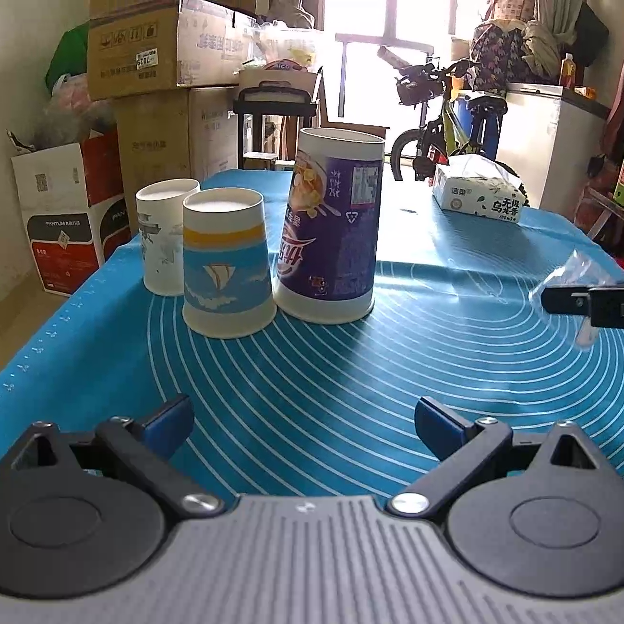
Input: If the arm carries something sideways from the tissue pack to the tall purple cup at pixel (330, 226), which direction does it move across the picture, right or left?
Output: left
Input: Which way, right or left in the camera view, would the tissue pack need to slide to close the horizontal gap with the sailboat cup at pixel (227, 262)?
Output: left
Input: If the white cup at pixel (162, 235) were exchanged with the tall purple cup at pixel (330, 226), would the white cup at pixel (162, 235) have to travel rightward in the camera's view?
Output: yes
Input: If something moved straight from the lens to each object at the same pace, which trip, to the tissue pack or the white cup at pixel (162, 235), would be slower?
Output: the tissue pack
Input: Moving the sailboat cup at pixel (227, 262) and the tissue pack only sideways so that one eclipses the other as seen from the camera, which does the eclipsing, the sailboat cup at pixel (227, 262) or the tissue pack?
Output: the sailboat cup
